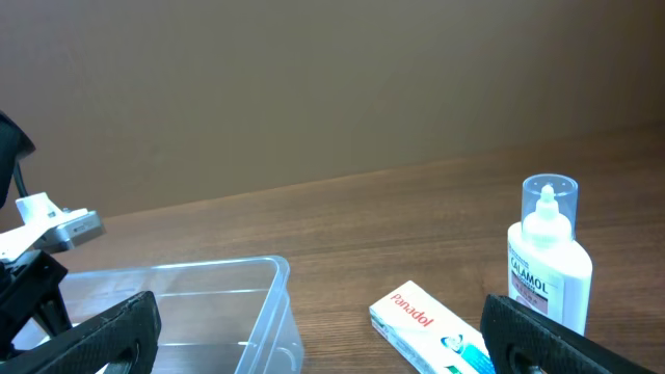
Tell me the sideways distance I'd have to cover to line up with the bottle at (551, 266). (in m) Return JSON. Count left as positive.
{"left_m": -0.140}
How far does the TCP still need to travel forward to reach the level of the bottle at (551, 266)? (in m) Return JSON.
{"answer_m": 0.100}
